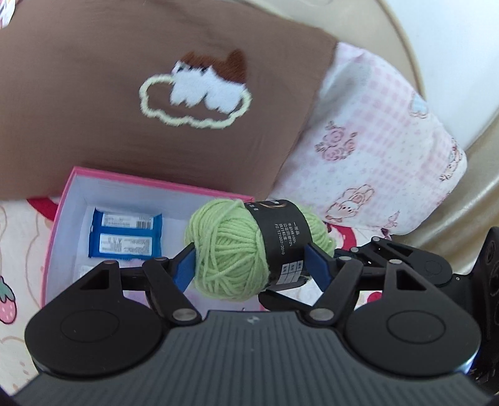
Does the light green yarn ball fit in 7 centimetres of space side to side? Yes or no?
yes
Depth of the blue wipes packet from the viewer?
approximately 32.9 centimetres
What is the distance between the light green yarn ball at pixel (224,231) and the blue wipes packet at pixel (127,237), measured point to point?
approximately 26.7 centimetres
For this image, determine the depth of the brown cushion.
approximately 21.9 centimetres
